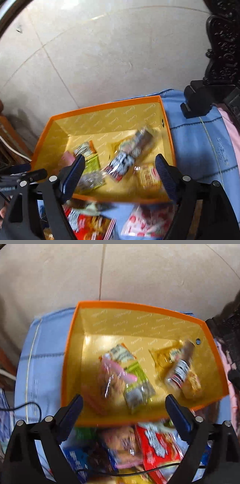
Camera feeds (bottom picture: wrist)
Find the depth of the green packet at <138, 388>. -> 0.239 m
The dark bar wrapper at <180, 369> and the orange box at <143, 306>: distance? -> 0.162 m
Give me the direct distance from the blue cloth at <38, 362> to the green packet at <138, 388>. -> 0.251 m
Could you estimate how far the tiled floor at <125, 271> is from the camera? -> 0.215 m
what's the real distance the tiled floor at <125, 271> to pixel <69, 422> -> 0.315 m
